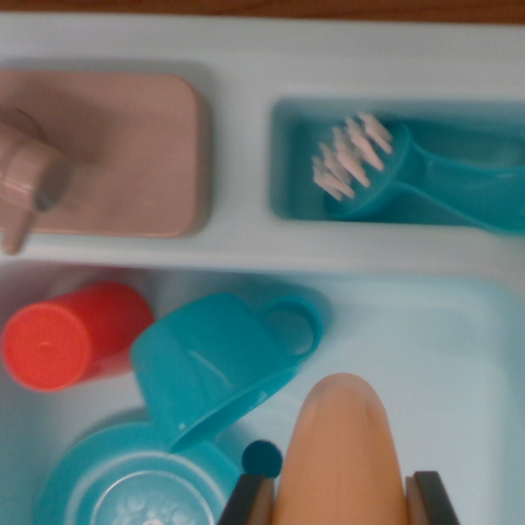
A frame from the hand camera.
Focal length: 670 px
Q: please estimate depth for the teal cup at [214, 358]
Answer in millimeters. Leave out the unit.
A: 238
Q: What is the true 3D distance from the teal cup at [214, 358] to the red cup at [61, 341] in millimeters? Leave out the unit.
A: 52
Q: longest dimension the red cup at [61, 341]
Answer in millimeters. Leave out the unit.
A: 61
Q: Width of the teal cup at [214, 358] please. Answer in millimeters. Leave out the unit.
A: 73
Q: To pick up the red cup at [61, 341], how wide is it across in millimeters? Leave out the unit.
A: 32
